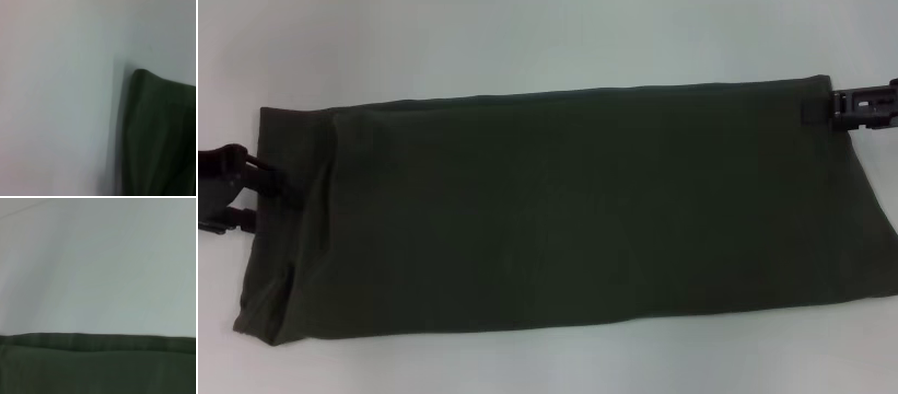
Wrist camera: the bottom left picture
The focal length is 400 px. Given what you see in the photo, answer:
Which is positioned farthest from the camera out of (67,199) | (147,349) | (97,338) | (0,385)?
(67,199)

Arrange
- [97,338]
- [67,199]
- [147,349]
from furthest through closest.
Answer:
[67,199] > [97,338] > [147,349]

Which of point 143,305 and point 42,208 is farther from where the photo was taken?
point 42,208

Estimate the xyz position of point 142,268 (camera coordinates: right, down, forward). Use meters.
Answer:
(0.050, -0.031, 0.441)

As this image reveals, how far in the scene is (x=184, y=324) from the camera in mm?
359

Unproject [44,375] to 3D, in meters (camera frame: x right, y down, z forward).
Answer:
(-0.057, 0.087, 0.436)

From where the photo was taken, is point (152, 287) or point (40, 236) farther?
point (40, 236)

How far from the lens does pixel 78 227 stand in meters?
0.59

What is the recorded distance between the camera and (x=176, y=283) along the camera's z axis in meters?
0.39

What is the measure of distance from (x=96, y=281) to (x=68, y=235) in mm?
140

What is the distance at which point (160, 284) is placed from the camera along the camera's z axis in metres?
0.41

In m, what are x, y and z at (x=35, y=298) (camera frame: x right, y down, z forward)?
(-0.092, 0.004, 0.592)

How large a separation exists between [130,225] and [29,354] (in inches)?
7.93

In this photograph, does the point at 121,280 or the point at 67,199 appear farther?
the point at 67,199

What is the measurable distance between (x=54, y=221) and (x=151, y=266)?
0.936 ft

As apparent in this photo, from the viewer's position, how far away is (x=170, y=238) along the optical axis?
1.411 ft

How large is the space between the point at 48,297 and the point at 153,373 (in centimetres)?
26.7

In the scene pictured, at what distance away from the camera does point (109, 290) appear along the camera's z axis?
0.47 metres

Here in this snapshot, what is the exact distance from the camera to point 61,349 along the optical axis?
45.0 centimetres

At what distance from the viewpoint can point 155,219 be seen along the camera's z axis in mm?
466

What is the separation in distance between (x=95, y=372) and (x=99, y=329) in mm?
72

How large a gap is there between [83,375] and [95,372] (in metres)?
0.01

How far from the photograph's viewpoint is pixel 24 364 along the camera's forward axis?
18.56 inches
